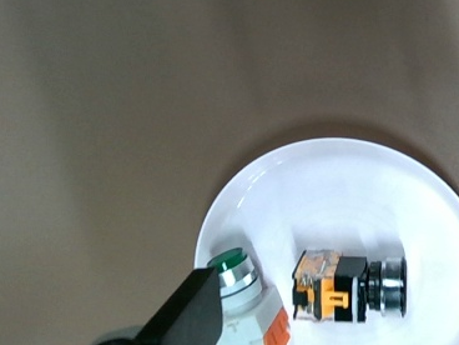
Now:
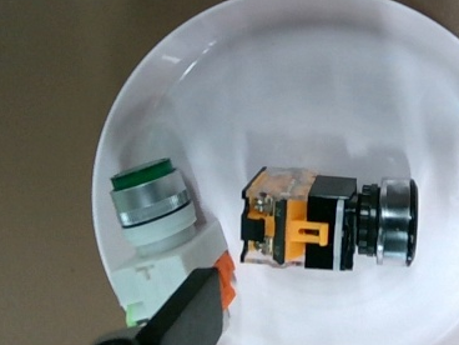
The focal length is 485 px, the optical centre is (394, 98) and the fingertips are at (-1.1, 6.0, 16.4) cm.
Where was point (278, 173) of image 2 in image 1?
[314, 255]
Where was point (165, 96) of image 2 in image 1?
[237, 206]
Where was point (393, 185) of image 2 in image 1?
[390, 263]
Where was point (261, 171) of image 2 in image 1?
[303, 255]
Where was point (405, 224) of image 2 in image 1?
[398, 289]
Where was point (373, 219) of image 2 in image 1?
[377, 287]
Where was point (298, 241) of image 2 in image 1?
[329, 305]
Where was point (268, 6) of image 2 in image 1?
[302, 150]
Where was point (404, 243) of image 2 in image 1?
[398, 302]
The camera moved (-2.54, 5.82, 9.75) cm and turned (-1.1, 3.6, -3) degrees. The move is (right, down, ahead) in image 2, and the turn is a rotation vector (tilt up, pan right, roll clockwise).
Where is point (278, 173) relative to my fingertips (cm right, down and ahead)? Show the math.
In image 1: (314, 255)
Lens distortion: small
With the camera's turn undone = (314, 255) rotated by (1.1, -3.6, 3) degrees = (275, 242)
Parallax in y = 242 - 173 = 69 px
Pixels from centre = 242 - 98 = 144 px
Depth = (focal length * move down - pixels from centre * move ahead) / parallax = (485 * 5.82 - 144 * 9.75) / 69 = (2822.7 - 1404) / 69 = 1418.7 / 69 = 20.6 cm
Right of the camera = (x - centre x) * depth / focal length = (278 - 394) * 20.6 / 485 = -4.9 cm
Down from the camera = (y - centre y) * depth / focal length = (173 - 98) * 20.6 / 485 = 3.2 cm
From the fingertips = (right, down, depth) - fingertips = (-4.9, 3.2, 20.6) - (-1.1, 6.0, 16.4) = (-3.8, -2.8, 4.2) cm
Would the fingertips close on that exact spot? no
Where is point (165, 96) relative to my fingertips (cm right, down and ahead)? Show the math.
In image 1: (237, 206)
Lens distortion: small
With the camera's turn undone = (237, 206) rotated by (1.1, -3.6, 3) degrees = (198, 189)
Parallax in y = 189 - 96 = 93 px
Pixels from centre = 189 - 98 = 91 px
Depth = (focal length * move down - pixels from centre * move ahead) / parallax = (485 * 5.82 - 91 * 9.75) / 93 = (2822.7 - 887.25) / 93 = 1935.45 / 93 = 20.8 cm
Right of the camera = (x - centre x) * depth / focal length = (165 - 394) * 20.8 / 485 = -9.8 cm
Down from the camera = (y - centre y) * depth / focal length = (96 - 98) * 20.8 / 485 = -0.1 cm
From the fingertips = (right, down, depth) - fingertips = (-9.8, -0.1, 20.8) - (-1.1, 6.0, 16.4) = (-8.7, -6.1, 4.4) cm
Would the fingertips close on that exact spot? no
